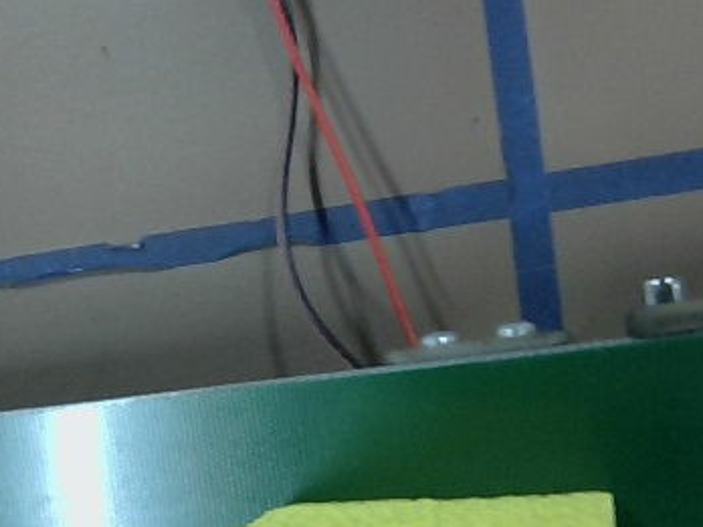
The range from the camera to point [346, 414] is 172 millimeters.
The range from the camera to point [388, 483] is 169 millimeters.
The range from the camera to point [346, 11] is 253 millimeters.
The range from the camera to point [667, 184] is 229 millimeters.
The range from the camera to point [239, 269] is 253 millimeters.
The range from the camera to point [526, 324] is 233 millimeters.
